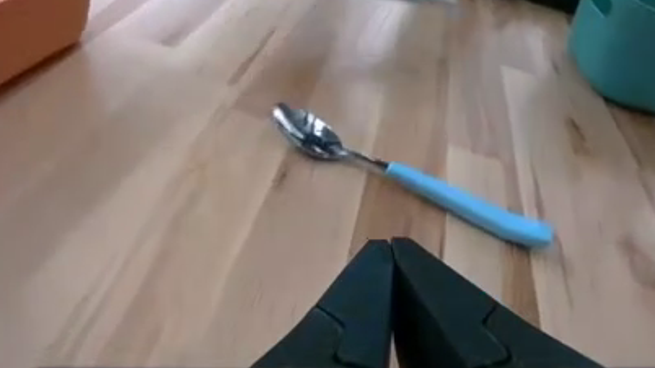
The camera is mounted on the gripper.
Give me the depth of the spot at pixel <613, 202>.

309 millimetres

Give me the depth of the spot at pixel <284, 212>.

242 millimetres

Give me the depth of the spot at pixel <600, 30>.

418 millimetres

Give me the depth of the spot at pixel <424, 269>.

88 millimetres

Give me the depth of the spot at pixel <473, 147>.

322 millimetres

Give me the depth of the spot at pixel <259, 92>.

315 millimetres

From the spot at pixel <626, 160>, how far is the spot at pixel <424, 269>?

328 millimetres

